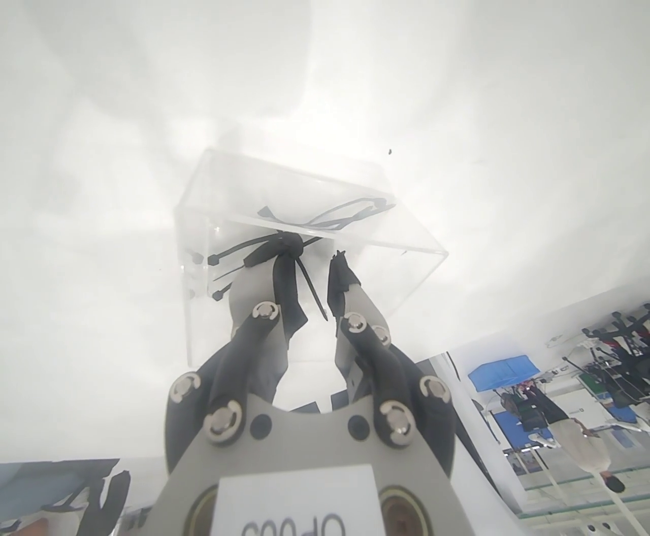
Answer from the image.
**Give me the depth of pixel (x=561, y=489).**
about 377.6 cm

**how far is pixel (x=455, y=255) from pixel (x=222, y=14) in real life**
about 17.2 cm

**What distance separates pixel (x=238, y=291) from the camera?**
about 10.4 cm

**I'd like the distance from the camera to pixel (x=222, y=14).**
about 6.4 cm

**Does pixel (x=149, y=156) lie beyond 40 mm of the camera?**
yes

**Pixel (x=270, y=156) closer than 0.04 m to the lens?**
no

